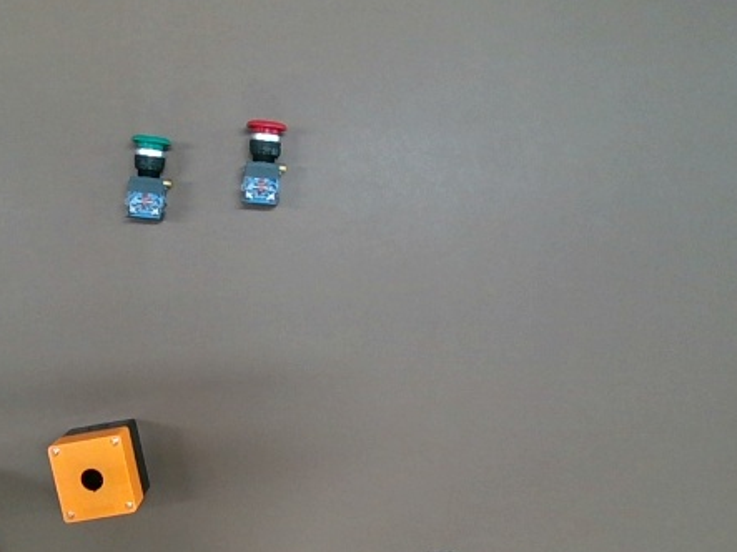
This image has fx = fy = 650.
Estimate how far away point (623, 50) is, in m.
0.610
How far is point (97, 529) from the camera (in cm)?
68.5
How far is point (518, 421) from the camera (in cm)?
66.0
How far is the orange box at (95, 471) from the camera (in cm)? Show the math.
Physical span ≈ 8.4 cm
Endpoints: (56, 481), (143, 461)
Span in the image = √((143 − 56)² + (481 − 461)²) = 89 px
Distance from the camera = focal length × physical span / span in the image = 650 × 8.4 / 89 = 61.3 cm
